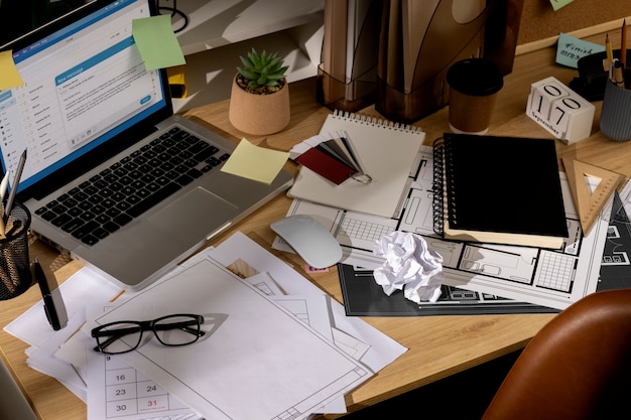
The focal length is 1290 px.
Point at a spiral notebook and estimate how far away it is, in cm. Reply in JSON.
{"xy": [374, 159], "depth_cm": 185.0}
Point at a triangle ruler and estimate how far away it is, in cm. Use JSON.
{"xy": [587, 192], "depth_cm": 180.9}
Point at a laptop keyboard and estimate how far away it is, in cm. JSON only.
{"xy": [132, 185], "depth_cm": 176.5}
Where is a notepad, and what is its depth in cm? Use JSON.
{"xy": [498, 190], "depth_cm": 177.7}
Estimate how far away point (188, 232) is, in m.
1.720
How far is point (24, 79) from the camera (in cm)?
163.5
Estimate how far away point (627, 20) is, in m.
2.139
